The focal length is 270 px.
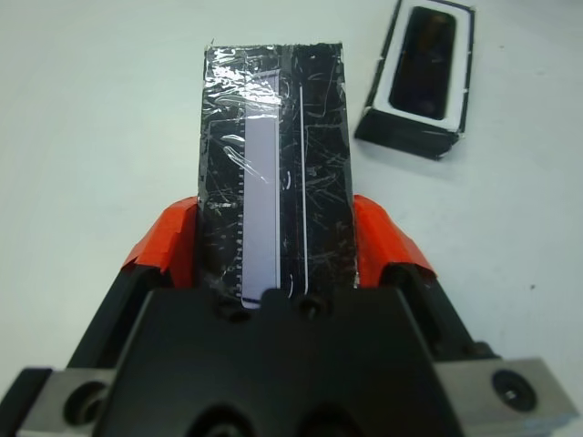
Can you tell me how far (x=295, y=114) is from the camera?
0.115 meters

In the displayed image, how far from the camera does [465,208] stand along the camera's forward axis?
145 mm

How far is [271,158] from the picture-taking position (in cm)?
11.1

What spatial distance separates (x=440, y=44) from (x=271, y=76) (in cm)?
11.5

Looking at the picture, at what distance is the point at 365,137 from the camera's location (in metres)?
0.158

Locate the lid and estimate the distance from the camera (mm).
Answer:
(273, 196), 108 mm

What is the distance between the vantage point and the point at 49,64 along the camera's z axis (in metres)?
0.189

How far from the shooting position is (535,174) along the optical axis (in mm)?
151

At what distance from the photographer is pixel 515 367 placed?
4.8 centimetres

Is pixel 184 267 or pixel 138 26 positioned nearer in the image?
pixel 184 267

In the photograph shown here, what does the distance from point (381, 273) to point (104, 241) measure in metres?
0.134

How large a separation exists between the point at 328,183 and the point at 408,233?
0.200 feet

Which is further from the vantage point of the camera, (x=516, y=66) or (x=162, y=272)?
(x=516, y=66)

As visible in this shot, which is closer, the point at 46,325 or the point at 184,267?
the point at 184,267

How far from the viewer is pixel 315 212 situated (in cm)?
10.5

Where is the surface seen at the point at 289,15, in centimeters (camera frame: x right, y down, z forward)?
(1.1, -15.7, 20.1)

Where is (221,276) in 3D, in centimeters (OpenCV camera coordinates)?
(-2.0, 1.8, 10.2)

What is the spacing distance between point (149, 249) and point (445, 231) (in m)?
0.139
